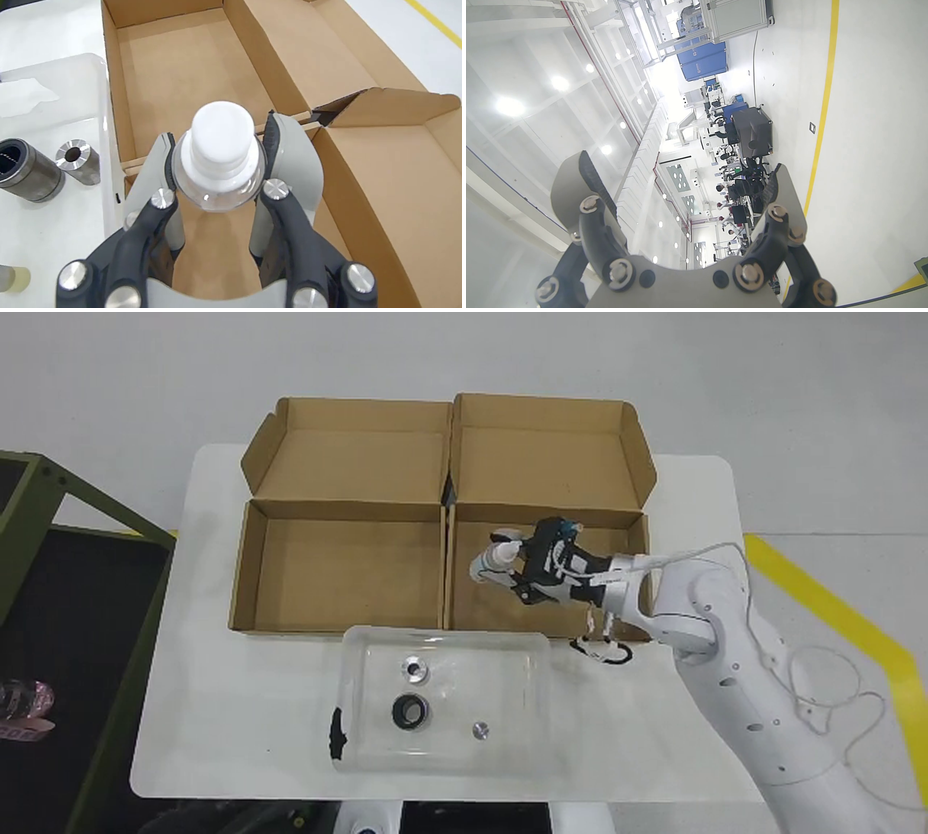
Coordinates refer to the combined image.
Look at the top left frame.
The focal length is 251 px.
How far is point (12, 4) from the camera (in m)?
0.792
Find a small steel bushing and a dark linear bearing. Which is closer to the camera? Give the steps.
Small steel bushing: pixel (78, 161), depth ≈ 26.6 cm
Dark linear bearing: pixel (21, 171), depth ≈ 24.1 cm
Compare the depths: 24.1 < 26.6
Answer: dark linear bearing
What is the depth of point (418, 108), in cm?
31.4
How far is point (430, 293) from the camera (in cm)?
19.3
